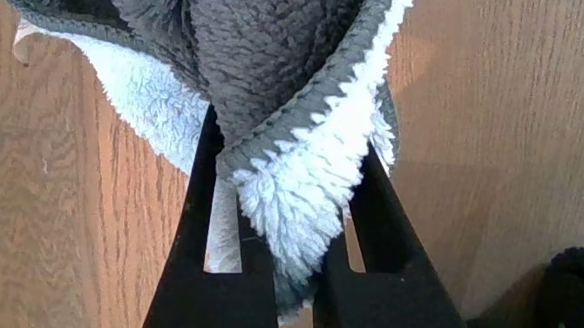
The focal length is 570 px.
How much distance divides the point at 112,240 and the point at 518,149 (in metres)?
0.38

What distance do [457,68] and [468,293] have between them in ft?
0.79

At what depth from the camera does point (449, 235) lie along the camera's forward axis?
0.56 meters

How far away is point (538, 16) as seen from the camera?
468 mm

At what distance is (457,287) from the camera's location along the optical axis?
592 mm

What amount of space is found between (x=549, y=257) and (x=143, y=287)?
0.40 meters

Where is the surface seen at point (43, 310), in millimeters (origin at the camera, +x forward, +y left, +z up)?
(567, 256, -151)

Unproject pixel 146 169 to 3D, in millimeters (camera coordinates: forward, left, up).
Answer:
(502, 132, -5)

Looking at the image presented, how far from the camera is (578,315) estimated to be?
1.684 ft

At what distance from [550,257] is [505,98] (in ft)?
0.59

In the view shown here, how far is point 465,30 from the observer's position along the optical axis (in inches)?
18.45

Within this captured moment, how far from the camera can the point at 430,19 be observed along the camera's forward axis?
1.516 feet

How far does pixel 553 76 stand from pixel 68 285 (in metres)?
0.48

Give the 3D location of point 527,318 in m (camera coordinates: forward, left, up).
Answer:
(0.617, -0.236, -0.157)

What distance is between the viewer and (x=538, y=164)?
20.99 inches

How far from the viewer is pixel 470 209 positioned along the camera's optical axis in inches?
21.66

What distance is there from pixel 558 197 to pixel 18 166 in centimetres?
49.1

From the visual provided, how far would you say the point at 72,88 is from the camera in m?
0.46
